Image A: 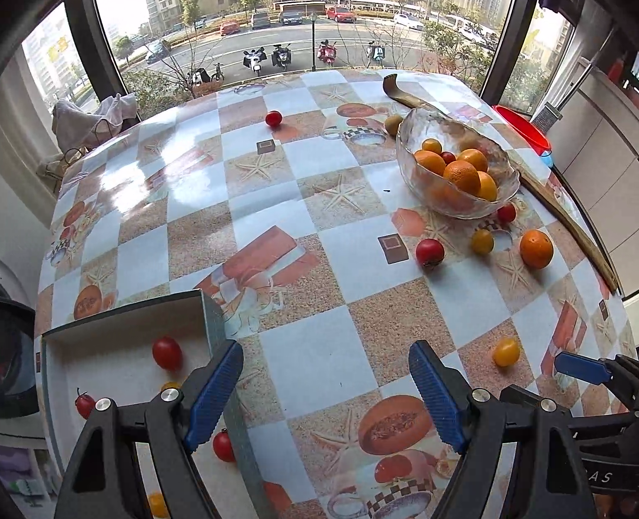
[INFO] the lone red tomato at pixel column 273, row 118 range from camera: 27.2 cm.
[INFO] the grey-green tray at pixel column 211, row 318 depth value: 15.0 cm.
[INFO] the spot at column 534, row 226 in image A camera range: 21.7 cm.
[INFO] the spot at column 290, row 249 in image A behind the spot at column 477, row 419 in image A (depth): 14.6 cm.
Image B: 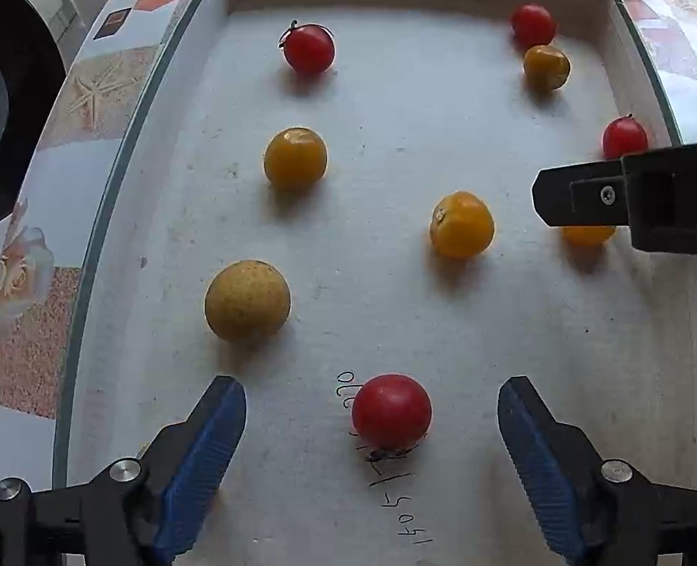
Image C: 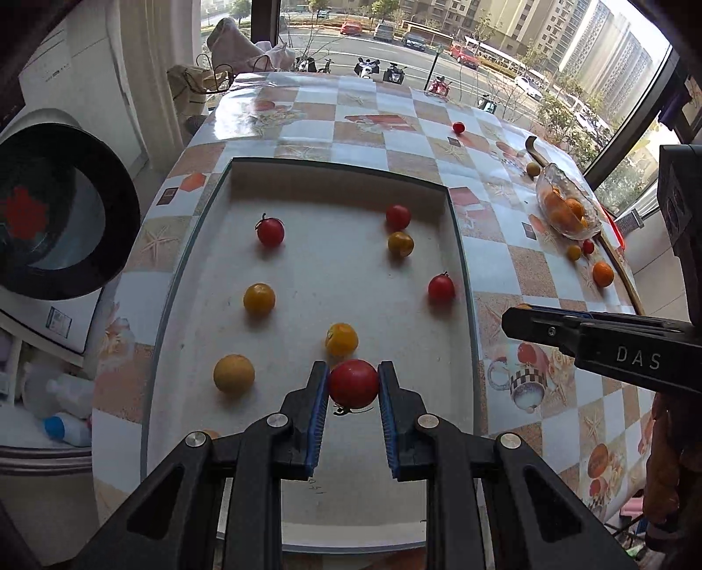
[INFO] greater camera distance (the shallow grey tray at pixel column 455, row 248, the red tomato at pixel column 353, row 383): The shallow grey tray.
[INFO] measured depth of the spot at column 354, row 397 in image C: 10.7 cm.
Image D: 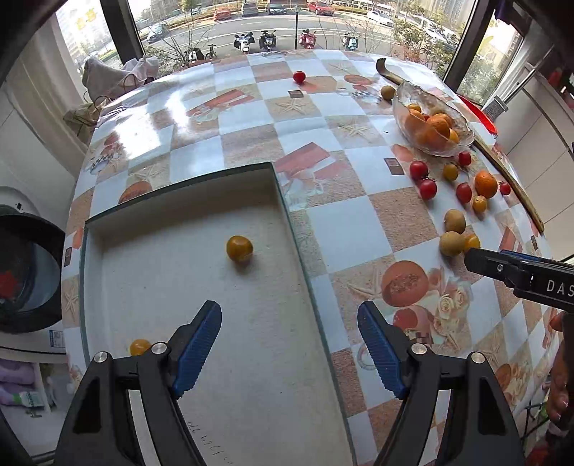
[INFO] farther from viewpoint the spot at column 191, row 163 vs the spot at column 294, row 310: The spot at column 191, row 163.
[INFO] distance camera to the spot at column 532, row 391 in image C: 20.0 cm.
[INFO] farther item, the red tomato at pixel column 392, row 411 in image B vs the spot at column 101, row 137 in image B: The spot at column 101, row 137 in image B.
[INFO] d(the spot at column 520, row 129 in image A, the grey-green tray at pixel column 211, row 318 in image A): 147.4 cm.
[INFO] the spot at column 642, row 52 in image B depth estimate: 14.8 cm.
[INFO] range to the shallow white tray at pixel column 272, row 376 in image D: 15.1 cm.
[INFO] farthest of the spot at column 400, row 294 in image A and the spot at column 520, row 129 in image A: The spot at column 520, row 129 in image A.
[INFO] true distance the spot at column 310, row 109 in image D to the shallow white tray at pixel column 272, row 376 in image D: 30.8 cm.
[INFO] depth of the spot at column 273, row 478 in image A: 12.3 cm.
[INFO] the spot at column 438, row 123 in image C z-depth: 36.4 cm.
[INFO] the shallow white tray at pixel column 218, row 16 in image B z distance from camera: 18.7 cm.
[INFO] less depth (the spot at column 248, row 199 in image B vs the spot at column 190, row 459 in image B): The spot at column 190, row 459 in image B.
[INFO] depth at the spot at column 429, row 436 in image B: 13.6 cm.
